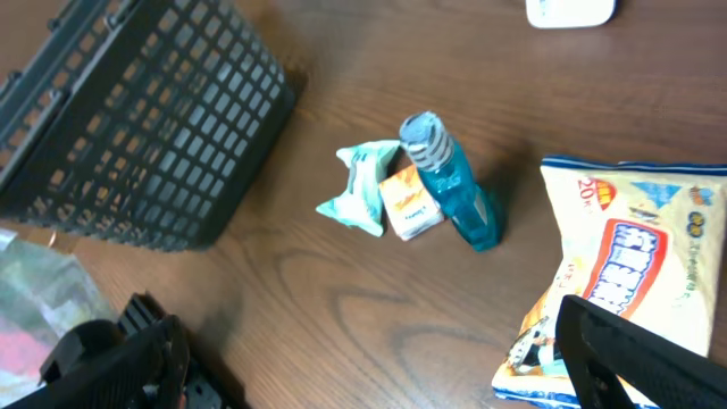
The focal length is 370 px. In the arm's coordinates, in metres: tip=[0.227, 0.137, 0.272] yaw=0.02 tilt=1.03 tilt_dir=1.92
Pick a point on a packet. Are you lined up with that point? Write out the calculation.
Packet: at (352, 209)
Going straight down, the gripper lands at: (512, 389)
Error right in the picture ≈ -0.142 m
Error up in the picture ≈ 0.192 m
Picture right, in the arm's axes = (cos(yaw), sin(yaw)) = (cos(0.02), sin(0.02)) = (1.000, 0.020)
Picture up, in the arm's axes = (-sin(yaw), cos(yaw)) = (-0.020, 1.000)
Move = error right × picture right + error up × picture up = -0.142 × (1.000, 0.020) + 0.192 × (-0.020, 1.000) = (-0.146, 0.189) m
Goal = tip + move = (0.227, 0.137) + (-0.146, 0.189) = (0.081, 0.326) m
Length of the move = √((-0.146)² + 0.189²) = 0.239 m
Lined up (within 0.02 m)? 0.239 ≥ 0.02, so no
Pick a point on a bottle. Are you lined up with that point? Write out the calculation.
Bottle: at (435, 152)
Going straight down, the gripper lands at: (512, 389)
Error right in the picture ≈ -0.005 m
Error up in the picture ≈ 0.142 m
Picture right, in the arm's axes = (cos(yaw), sin(yaw)) = (cos(0.02), sin(0.02)) = (1.000, 0.020)
Picture up, in the arm's axes = (-sin(yaw), cos(yaw)) = (-0.020, 1.000)
Move = error right × picture right + error up × picture up = -0.005 × (1.000, 0.020) + 0.142 × (-0.020, 1.000) = (-0.008, 0.142) m
Goal = tip + move = (0.227, 0.137) + (-0.008, 0.142) = (0.219, 0.279) m
Length of the move = √((-0.008)² + 0.142²) = 0.142 m
Lined up (within 0.02 m)? 0.142 ≥ 0.02, so no
